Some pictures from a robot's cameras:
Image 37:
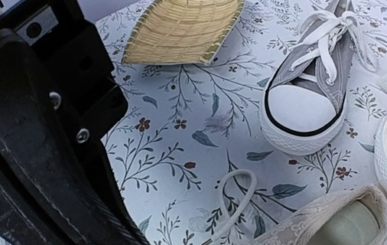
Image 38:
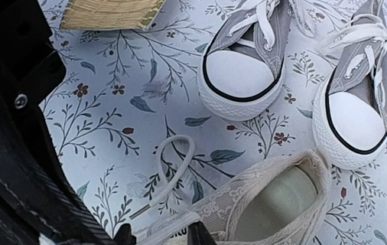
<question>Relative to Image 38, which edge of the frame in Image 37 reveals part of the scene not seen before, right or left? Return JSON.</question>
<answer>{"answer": "left"}</answer>
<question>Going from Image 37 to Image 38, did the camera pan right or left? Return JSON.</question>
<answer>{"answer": "right"}</answer>
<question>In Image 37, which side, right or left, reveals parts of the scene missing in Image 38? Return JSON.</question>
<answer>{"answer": "left"}</answer>
